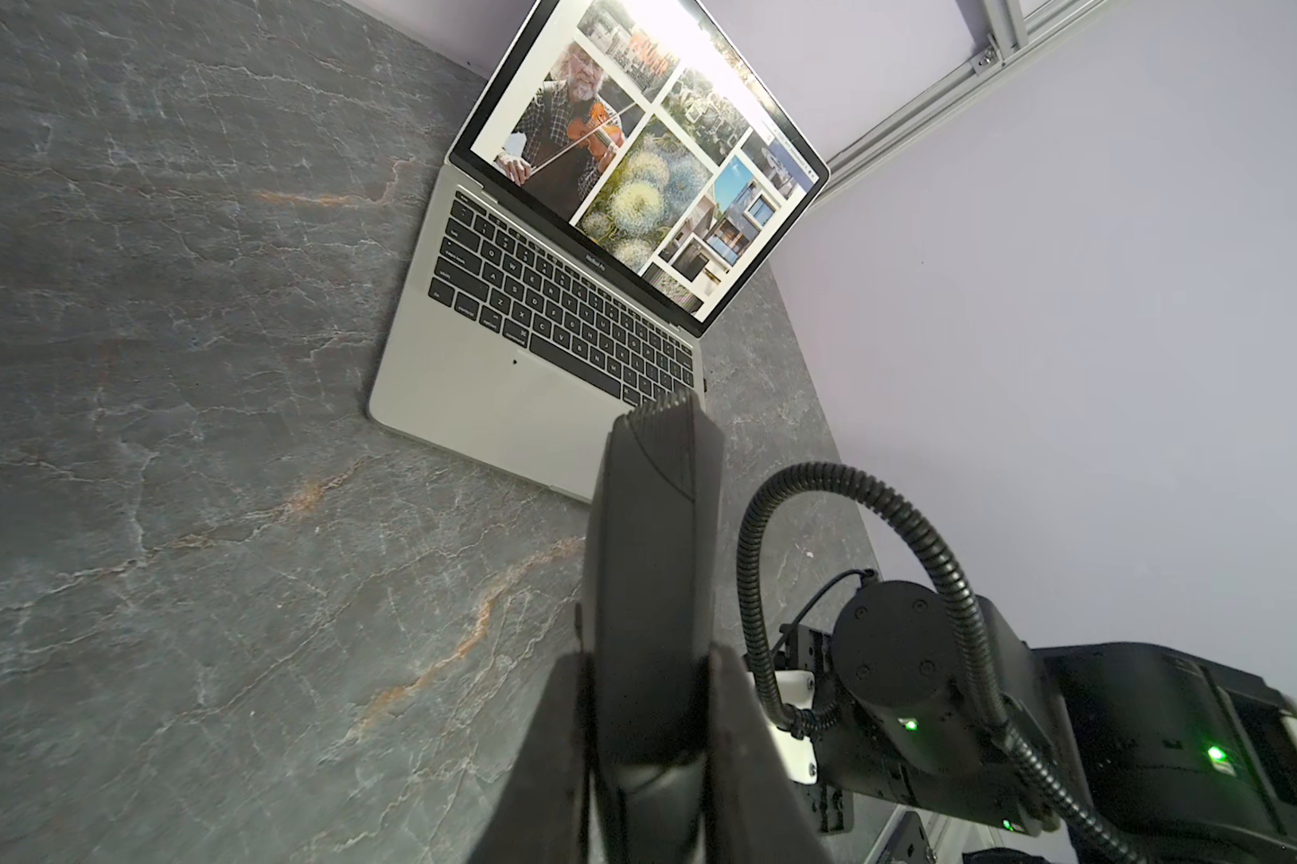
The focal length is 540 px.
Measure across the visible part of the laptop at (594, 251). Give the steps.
Actual size ≈ 36.0 cm
Opposite edges: (490, 464), (710, 18)
Apparent size = √((710 − 490)² + (464 − 18)²) = 497 px
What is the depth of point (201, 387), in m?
0.25
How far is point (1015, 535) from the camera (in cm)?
66.8
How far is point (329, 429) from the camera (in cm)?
28.8
